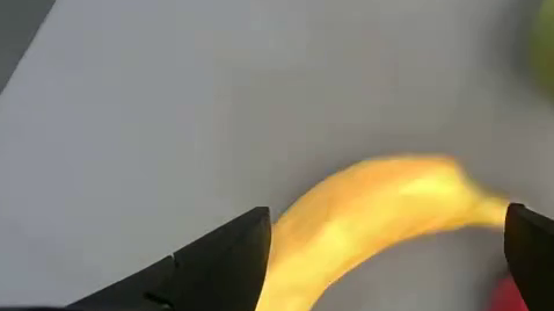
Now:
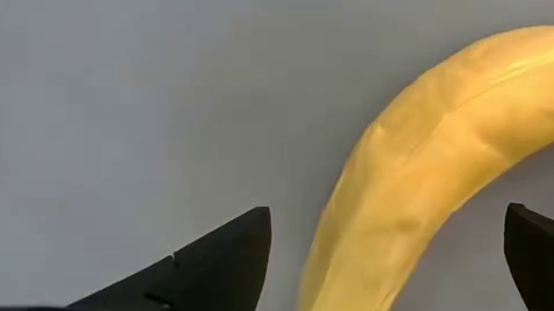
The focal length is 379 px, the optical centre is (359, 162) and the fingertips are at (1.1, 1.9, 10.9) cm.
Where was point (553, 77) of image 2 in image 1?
[405, 196]
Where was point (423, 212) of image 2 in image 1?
[311, 282]
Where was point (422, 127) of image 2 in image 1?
[318, 223]
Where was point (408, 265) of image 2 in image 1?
out of view
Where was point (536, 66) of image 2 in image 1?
[394, 190]
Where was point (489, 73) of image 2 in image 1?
[366, 190]
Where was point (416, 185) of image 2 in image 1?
[308, 263]
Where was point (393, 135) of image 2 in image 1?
[299, 225]
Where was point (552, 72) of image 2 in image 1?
[404, 194]
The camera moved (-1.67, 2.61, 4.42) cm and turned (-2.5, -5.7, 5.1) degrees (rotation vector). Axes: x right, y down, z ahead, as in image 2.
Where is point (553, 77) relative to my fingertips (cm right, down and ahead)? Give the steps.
Match in image 1: (405, 196)
Lens distortion: small
With the camera's turn undone = (405, 196) rotated by (2.5, 5.7, -5.1) degrees = (446, 174)
Disparity in x = 446 − 553 = -107 px
Pixels from centre = 446 − 359 = 87 px
Depth = (focal length × move right − pixels from centre × move ahead) / disparity = (379 × (-1.67) − 87 × 4.42) / (-107) = (-632.93 − 384.54) / (-107) = -1017.47 / (-107) = 9.5 cm
Right of the camera = (x − centre x) × depth / focal length = (553 − 359) × 9.5 / 379 = 4.9 cm
Down from the camera = (y − centre y) × depth / focal length = (77 − 162) × 9.5 / 379 = -2.1 cm
From the fingertips = (right, down, depth) − fingertips = (4.9, -2.1, 9.5) − (1.1, 1.9, 10.9) = (3.8, -4.0, -1.4) cm
Would the fingertips close on that exact spot? no
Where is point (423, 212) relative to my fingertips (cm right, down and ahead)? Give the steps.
Match in image 1: (311, 282)
Lens distortion: small
With the camera's turn undone = (311, 282) rotated by (2.5, 5.7, -5.1) degrees = (359, 265)
Disparity in x = 359 − 423 = -64 px
Pixels from centre = 359 − 359 = 0 px
Depth = (focal length × move right − pixels from centre × move ahead) / disparity = (379 × (-1.67) − 0 × 4.42) / (-64) = (-632.93 − 0) / (-64) = -632.93 / (-64) = 9.9 cm
Right of the camera = (x − centre x) × depth / focal length = (423 − 359) × 9.9 / 379 = 1.7 cm
Down from the camera = (y − centre y) × depth / focal length = (212 − 162) × 9.9 / 379 = 1.3 cm
From the fingertips = (right, down, depth) − fingertips = (1.7, 1.3, 9.9) − (1.1, 1.9, 10.9) = (0.6, -0.6, -1.0) cm
Would the fingertips close on that exact spot? yes
